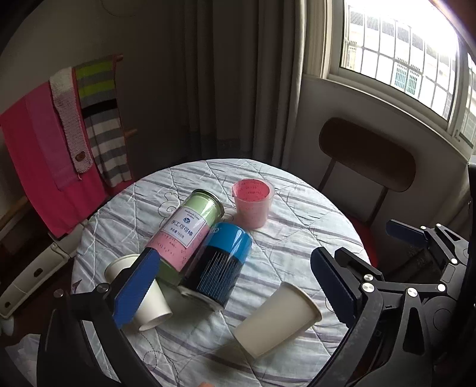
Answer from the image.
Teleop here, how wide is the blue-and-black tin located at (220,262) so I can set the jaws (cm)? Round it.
6
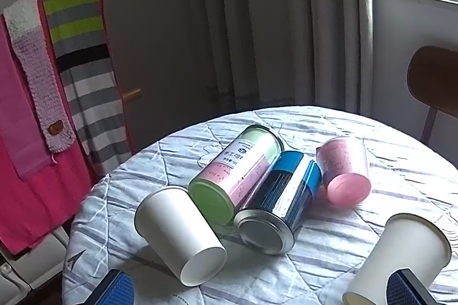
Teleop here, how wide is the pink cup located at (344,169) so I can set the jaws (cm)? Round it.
6
